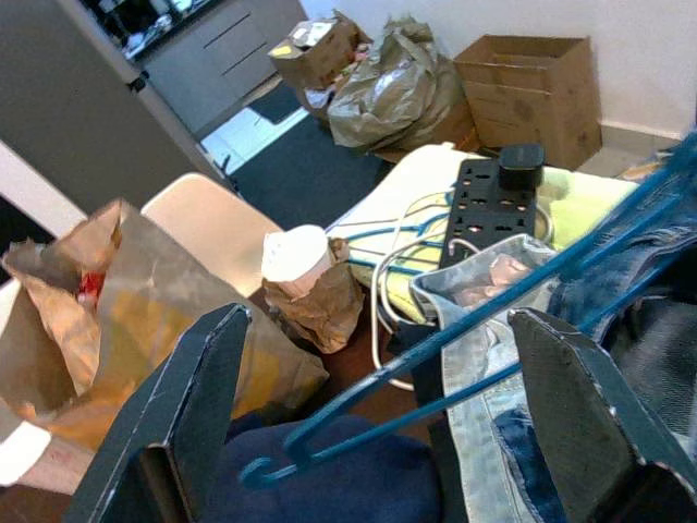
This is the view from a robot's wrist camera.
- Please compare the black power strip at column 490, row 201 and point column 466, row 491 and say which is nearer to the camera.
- Point column 466, row 491 sits closer.
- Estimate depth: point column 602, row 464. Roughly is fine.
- Estimated at 7 centimeters.
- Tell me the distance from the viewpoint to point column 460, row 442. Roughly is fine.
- Roughly 32 centimeters.
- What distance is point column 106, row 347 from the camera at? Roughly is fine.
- About 31 centimeters.
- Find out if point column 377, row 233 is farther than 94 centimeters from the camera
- No.
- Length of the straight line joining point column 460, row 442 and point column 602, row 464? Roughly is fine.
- It comes to 27 centimeters.
